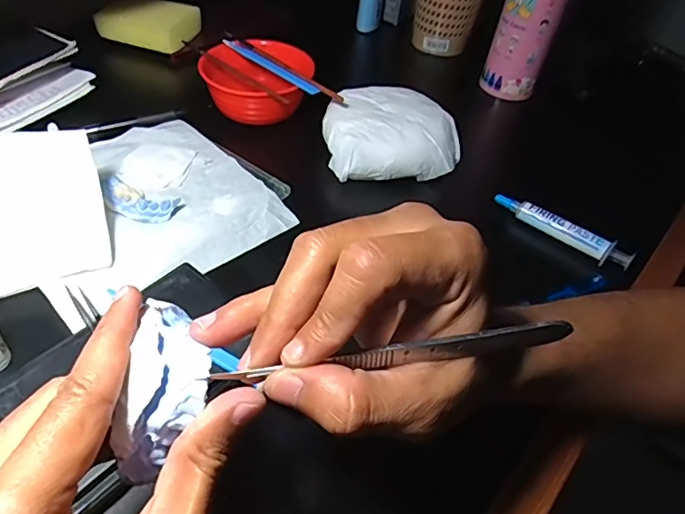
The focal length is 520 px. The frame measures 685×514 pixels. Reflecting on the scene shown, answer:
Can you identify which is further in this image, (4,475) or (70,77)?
(70,77)

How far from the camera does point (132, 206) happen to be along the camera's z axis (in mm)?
384

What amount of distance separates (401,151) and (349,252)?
297 millimetres

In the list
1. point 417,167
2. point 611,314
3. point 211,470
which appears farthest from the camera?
point 417,167

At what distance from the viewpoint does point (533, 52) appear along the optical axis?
1.840ft

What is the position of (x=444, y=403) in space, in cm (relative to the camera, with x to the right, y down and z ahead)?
(3.7, 5.4, 19.4)

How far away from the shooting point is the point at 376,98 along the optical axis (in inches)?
19.28

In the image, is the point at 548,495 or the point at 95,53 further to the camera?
the point at 95,53

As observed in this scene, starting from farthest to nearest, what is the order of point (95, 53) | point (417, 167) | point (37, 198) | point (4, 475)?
point (95, 53) > point (417, 167) > point (37, 198) > point (4, 475)

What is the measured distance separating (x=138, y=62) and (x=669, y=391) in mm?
596

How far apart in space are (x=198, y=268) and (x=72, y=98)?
26.9 cm

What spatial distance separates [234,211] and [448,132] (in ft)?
0.685

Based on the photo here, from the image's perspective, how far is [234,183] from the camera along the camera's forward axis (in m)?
0.433

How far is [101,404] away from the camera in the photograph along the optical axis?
158 millimetres

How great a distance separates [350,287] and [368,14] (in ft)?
1.958

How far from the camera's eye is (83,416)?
0.503 feet

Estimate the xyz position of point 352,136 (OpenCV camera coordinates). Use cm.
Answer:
(0.8, -10.4, 45.0)

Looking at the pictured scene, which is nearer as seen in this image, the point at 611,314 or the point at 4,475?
the point at 4,475

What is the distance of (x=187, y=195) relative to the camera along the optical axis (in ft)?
1.366

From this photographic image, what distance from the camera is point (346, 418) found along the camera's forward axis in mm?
174

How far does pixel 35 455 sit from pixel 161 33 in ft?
1.766

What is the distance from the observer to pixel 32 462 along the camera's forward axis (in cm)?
14.1

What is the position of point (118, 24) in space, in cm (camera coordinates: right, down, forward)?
(-25.7, -26.6, 57.7)
